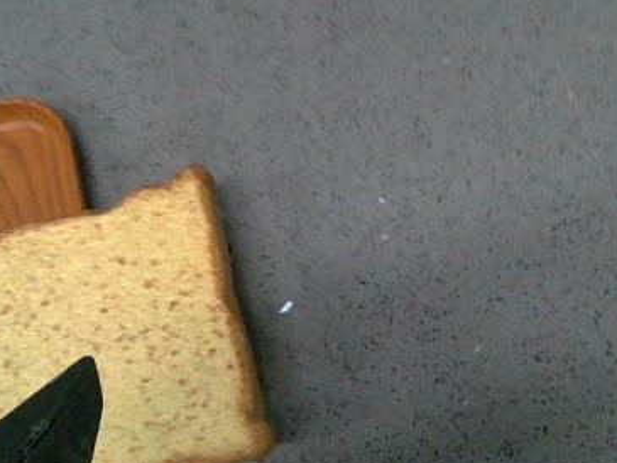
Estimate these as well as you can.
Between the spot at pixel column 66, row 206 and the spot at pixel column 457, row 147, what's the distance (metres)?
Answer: About 0.183 metres.
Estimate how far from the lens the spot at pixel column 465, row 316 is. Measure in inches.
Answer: Its depth is about 11.1 inches.
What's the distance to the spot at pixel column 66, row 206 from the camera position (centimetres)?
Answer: Roughly 31.2 centimetres from the viewpoint.
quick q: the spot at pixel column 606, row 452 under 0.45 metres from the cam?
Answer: yes
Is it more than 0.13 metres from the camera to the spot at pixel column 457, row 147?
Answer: yes
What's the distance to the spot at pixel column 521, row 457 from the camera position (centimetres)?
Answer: 26.1 centimetres from the camera.
